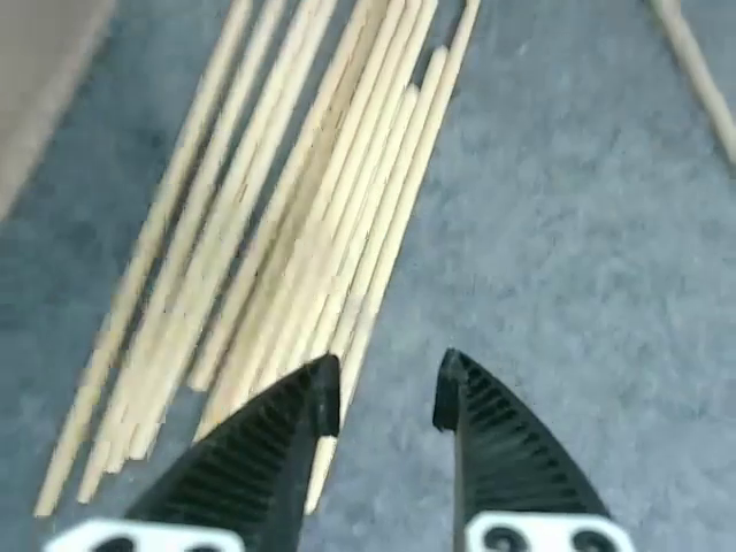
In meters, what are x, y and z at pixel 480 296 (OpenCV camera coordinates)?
(0.036, 0.007, 0.190)

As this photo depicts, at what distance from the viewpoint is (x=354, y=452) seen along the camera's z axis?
17.8 cm

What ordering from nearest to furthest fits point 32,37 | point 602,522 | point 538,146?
point 602,522 → point 32,37 → point 538,146

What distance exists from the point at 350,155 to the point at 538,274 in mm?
83

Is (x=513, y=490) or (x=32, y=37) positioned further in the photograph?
(x=32, y=37)

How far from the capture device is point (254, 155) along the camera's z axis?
188 millimetres

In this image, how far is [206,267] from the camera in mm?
181

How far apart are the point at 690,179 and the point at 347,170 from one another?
135 mm

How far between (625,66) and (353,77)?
0.109 meters

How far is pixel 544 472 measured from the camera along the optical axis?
0.088 metres

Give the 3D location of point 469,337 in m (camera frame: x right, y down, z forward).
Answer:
(0.032, 0.022, 0.187)

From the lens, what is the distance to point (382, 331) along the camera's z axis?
0.184m

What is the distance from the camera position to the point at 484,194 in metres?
0.195

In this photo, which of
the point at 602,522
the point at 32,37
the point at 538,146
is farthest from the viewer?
the point at 538,146

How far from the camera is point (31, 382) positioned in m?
0.172

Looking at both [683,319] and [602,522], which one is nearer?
[602,522]

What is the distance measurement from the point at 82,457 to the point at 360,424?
0.304ft

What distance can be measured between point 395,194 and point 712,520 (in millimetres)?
166

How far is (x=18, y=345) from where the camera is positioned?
173 mm

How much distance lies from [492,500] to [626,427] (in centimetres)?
13.0

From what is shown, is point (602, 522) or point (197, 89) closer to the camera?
point (602, 522)

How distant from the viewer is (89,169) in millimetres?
182

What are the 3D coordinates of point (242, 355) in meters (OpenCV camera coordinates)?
(-0.048, 0.027, 0.178)
